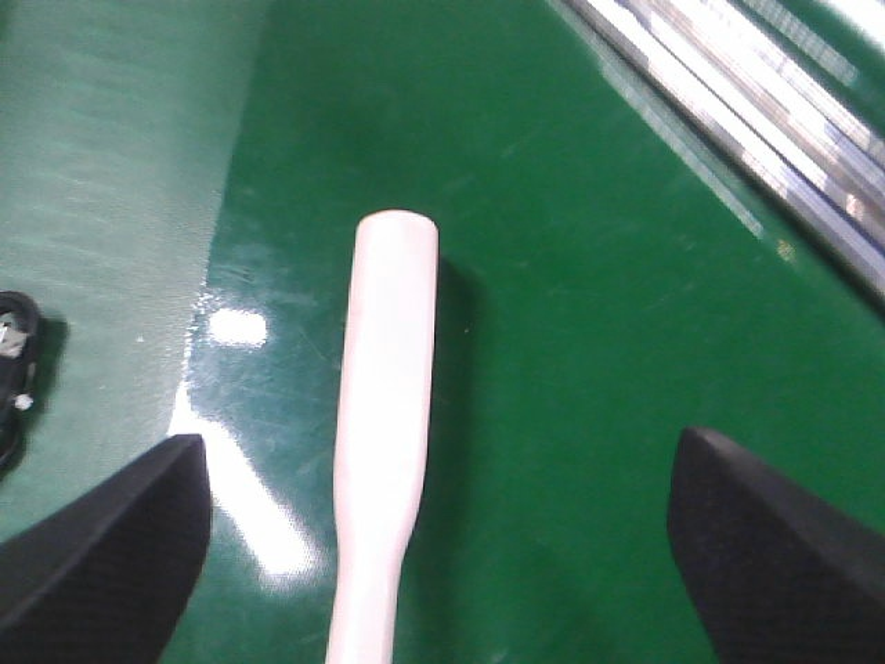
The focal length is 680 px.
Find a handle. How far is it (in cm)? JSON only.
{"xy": [392, 310], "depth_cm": 29.6}
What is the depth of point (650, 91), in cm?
39.9
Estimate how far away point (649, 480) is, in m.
0.326
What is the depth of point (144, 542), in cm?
9.3
